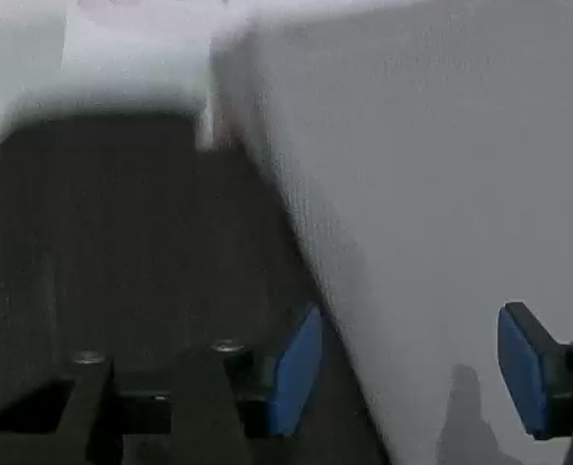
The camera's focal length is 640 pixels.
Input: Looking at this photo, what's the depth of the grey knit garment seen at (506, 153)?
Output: 26.4 centimetres.
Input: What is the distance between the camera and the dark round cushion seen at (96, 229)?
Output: 22.8 centimetres.
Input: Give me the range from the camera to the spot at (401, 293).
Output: 22.1 centimetres.
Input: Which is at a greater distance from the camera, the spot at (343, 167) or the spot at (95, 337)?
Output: The spot at (343, 167).
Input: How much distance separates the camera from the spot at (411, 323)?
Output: 21.5 centimetres.
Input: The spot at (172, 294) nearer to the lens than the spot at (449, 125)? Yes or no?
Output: Yes.
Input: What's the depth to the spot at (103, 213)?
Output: 23.2 centimetres.
